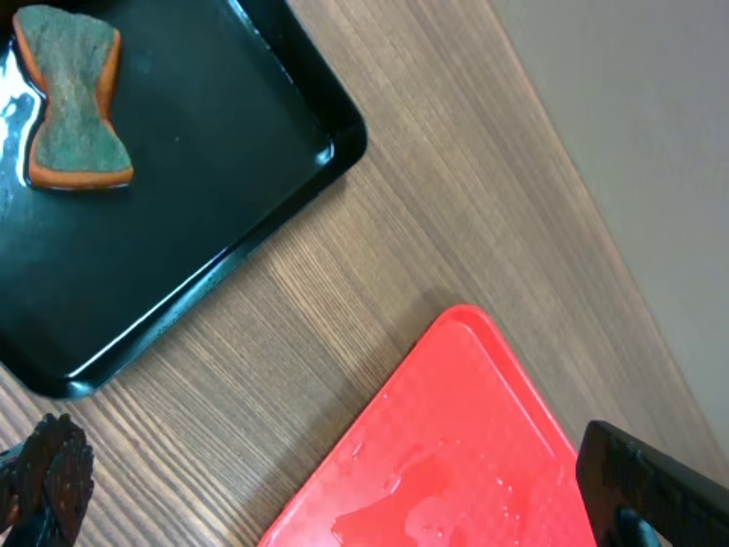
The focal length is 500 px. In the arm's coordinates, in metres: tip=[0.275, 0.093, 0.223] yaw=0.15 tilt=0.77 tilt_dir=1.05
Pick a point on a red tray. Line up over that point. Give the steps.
Red tray: at (445, 473)
Where the gripper would land: (128, 368)
Offset right in the image: about 0.259 m
Offset up in the image: about -0.095 m
Image right, in the arm's axes = (cos(yaw), sin(yaw)) = (cos(0.15), sin(0.15)) = (0.989, 0.149)
Image up, in the arm's axes = (-sin(yaw), cos(yaw)) = (-0.149, 0.989)
Move = offset right * image right + offset up * image up = 0.259 * (0.989, 0.149) + (-0.095) * (-0.149, 0.989) = (0.270, -0.055) m
Target = tip + move = (0.275, 0.093) + (0.270, -0.055) = (0.545, 0.038) m
Length of the move = sqrt(0.270^2 + (-0.055)^2) = 0.276 m
Already lined up (within 0.02 m)? 0.276 >= 0.02, so no
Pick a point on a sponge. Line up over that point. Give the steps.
Sponge: at (67, 40)
Where the gripper would land: (128, 368)
Offset right in the image: about -0.047 m
Offset up in the image: about 0.182 m
Image right, in the arm's axes = (cos(yaw), sin(yaw)) = (cos(0.15), sin(0.15)) = (0.989, 0.149)
Image up, in the arm's axes = (-sin(yaw), cos(yaw)) = (-0.149, 0.989)
Move = offset right * image right + offset up * image up = -0.047 * (0.989, 0.149) + 0.182 * (-0.149, 0.989) = (-0.074, 0.173) m
Target = tip + move = (0.275, 0.093) + (-0.074, 0.173) = (0.201, 0.266) m
Length of the move = sqrt((-0.074)^2 + 0.173^2) = 0.188 m
Already lined up (within 0.02 m)? 0.188 >= 0.02, so no
